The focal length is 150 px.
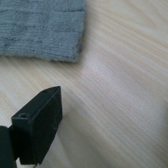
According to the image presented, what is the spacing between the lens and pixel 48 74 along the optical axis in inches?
4.87

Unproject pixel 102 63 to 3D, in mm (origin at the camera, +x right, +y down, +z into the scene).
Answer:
(15, -17, 123)

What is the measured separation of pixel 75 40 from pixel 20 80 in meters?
0.05

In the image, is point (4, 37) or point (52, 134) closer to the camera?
point (52, 134)

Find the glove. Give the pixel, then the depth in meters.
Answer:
(20, 28), 0.133 meters

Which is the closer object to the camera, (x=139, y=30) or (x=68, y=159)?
(x=68, y=159)

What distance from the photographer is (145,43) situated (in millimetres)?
127

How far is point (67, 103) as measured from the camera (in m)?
0.11

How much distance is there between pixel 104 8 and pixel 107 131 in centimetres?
12.0

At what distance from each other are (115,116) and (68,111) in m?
0.03

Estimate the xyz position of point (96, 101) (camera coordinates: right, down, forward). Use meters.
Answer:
(0.009, 0.013, 0.109)

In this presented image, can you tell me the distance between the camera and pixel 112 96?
10.9cm

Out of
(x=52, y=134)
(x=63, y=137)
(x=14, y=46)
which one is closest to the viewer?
(x=52, y=134)

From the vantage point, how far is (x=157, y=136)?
0.306ft

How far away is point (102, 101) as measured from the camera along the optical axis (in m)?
0.11

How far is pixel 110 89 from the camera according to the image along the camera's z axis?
11.2 cm

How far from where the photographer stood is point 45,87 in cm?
11.9
